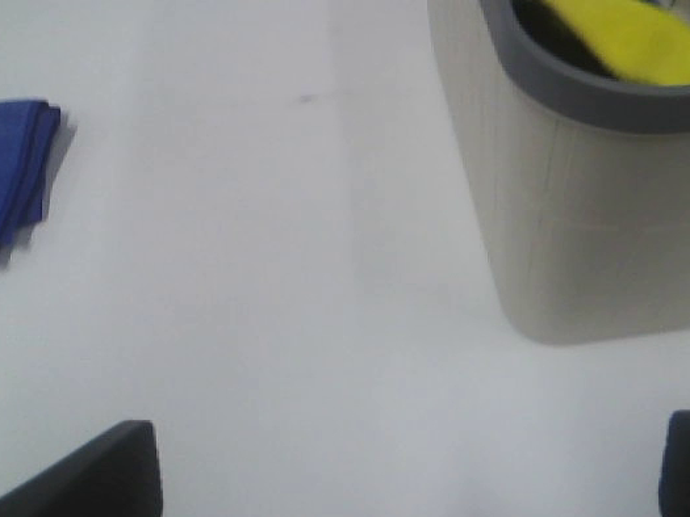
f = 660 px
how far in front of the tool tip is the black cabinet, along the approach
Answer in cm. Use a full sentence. I can't see the black cabinet here.
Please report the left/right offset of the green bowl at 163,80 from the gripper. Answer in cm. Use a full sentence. I'd need a view that shows the green bowl, and this one doesn't.
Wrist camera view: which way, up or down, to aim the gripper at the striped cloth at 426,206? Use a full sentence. I can't find the striped cloth in this picture.
